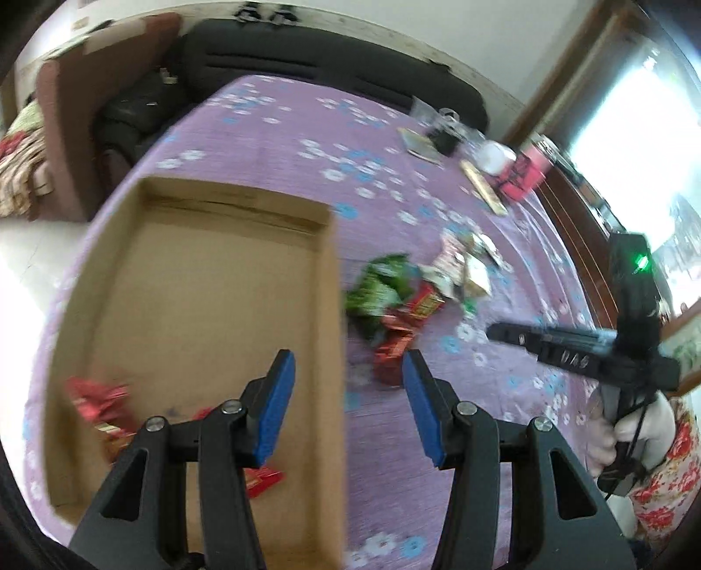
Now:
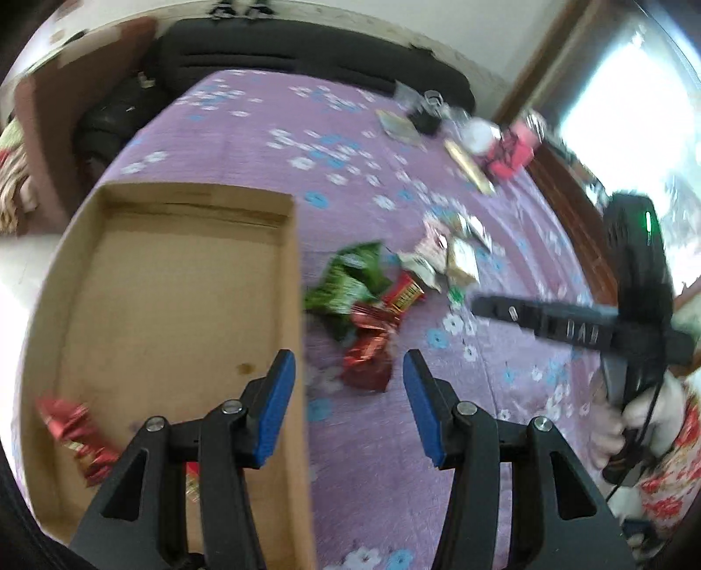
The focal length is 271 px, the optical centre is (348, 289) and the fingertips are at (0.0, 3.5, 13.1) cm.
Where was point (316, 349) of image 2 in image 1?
[349, 347]
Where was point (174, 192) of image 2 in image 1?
[211, 191]
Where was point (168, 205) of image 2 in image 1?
[209, 204]
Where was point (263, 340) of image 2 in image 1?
[299, 338]
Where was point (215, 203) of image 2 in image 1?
[258, 206]
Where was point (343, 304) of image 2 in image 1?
[375, 307]
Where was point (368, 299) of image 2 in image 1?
[397, 304]
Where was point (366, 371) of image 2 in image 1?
[395, 368]
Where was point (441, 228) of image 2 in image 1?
[457, 244]
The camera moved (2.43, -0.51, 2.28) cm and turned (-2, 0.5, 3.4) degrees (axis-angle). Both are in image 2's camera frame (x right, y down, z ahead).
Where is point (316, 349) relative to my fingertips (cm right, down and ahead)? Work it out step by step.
Same point in image 1: (349, 347)
Lens distortion: small
Corrected for the turn = (349, 347) rotated by (2, -0.5, -3.4) degrees = (350, 337)
Parallax in x = 350 − 316 = 34 px
Pixels from centre = 350 − 348 = 2 px
Depth = (focal length × move right − pixels from centre × move ahead) ÷ parallax = (271 × 2.43 − 2 × 2.28) ÷ 34 = (658.53 − 4.56) ÷ 34 = 653.97 ÷ 34 = 19.2 cm
Right of the camera = (x − centre x) × depth ÷ focal length = (316 − 348) × 19.2 ÷ 271 = -2.3 cm
Down from the camera = (y − centre y) × depth ÷ focal length = (349 − 289) × 19.2 ÷ 271 = 4.3 cm
From the fingertips = (right, down, depth) − fingertips = (-2.3, 4.3, 19.2) − (0.0, 3.5, 13.1) = (-2.3, 0.8, 6.1) cm
Between the fingers? no
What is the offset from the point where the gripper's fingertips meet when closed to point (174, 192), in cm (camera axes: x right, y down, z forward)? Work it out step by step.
Same point in image 1: (211, 191)
Lens distortion: too large to triangulate
Depth ≈ 19.2 cm
Right of the camera ≈ -15.4 cm
Down from the camera ≈ -8.6 cm
From the fingertips = (right, down, depth) − fingertips = (-15.4, -8.6, 19.2) − (0.0, 3.5, 13.1) = (-15.4, -12.1, 6.1) cm
Between the fingers? no
